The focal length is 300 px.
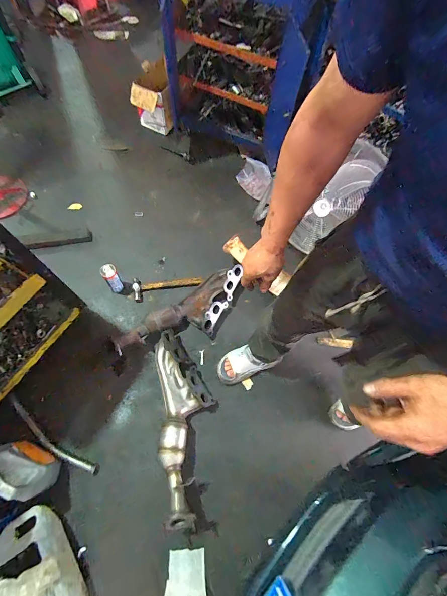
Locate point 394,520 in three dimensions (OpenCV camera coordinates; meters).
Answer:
(0.317, 0.413, 0.554)

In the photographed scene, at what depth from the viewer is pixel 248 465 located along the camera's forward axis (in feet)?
4.137

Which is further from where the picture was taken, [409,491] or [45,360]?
[45,360]

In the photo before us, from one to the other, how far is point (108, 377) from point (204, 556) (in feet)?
2.416

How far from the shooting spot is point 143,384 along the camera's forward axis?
1.269 metres

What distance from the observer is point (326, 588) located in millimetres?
516

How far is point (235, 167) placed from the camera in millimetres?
1778

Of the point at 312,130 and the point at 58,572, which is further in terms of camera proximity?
the point at 58,572

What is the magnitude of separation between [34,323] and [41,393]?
0.276 m

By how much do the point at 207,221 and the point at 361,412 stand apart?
58.57 inches

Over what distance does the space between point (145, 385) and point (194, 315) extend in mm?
359

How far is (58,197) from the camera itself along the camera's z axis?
63.40 inches

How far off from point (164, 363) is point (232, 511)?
627mm

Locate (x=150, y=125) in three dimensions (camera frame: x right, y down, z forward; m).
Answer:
(-0.474, -1.115, 1.938)

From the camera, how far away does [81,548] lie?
1.027m

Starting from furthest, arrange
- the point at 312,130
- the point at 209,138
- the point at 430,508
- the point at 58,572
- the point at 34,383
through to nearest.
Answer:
the point at 209,138, the point at 34,383, the point at 58,572, the point at 430,508, the point at 312,130

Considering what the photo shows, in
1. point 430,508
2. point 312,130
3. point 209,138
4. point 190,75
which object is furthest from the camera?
point 209,138

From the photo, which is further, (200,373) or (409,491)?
(200,373)

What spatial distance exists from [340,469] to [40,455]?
1.049 metres

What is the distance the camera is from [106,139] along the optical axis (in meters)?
1.920

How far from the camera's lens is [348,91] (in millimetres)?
321

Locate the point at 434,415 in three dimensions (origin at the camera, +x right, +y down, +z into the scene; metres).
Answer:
(0.250, 0.139, 0.354)

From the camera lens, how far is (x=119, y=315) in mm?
1340
